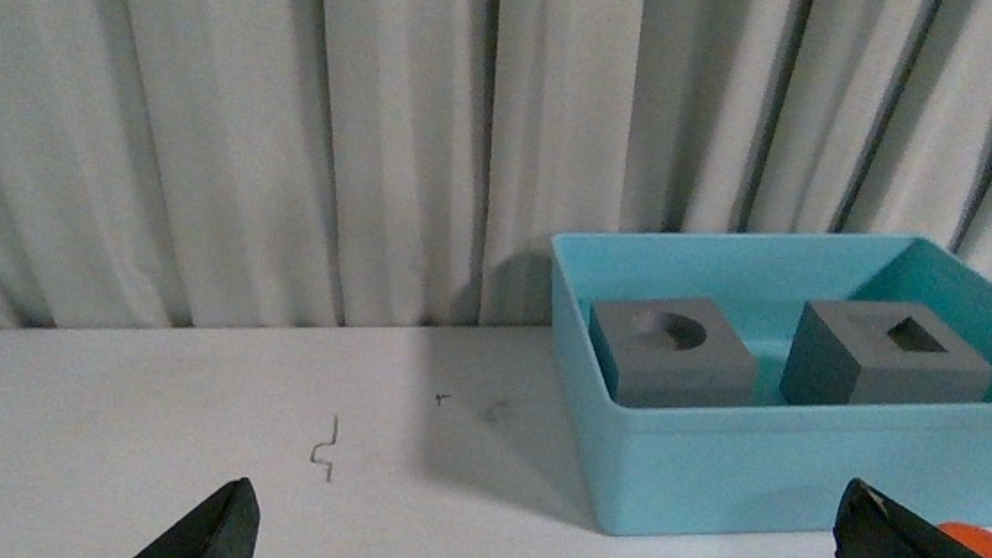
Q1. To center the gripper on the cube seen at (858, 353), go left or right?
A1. right

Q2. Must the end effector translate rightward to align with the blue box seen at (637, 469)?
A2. yes

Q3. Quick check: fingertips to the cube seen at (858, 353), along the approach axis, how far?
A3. 12.4 inches

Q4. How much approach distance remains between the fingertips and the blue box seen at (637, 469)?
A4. 9.2 inches

